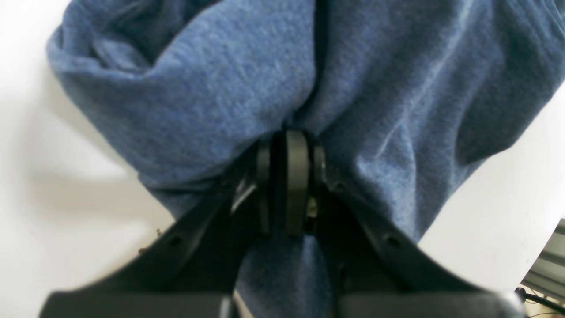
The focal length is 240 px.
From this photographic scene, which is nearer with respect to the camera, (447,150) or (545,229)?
(447,150)

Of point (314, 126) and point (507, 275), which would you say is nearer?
point (314, 126)

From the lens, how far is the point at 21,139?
0.316 ft

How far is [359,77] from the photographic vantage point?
102 mm

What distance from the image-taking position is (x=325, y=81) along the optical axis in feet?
0.34

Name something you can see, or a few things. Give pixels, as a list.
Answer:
- cloth (220, 88)

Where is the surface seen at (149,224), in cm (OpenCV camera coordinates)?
(-6.6, 3.0, 11.4)

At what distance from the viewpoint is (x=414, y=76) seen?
0.324 ft

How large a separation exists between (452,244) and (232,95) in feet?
0.54

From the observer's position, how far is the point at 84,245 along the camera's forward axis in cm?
10.8

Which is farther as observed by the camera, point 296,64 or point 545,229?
point 545,229

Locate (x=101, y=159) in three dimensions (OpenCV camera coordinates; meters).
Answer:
(-0.082, -0.001, 0.105)

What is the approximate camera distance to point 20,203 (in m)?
0.10

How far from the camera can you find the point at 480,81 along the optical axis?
119mm

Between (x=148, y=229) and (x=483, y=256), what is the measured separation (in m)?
0.21

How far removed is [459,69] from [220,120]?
117 mm

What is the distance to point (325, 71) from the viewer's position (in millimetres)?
103

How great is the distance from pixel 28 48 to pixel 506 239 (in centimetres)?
28.4
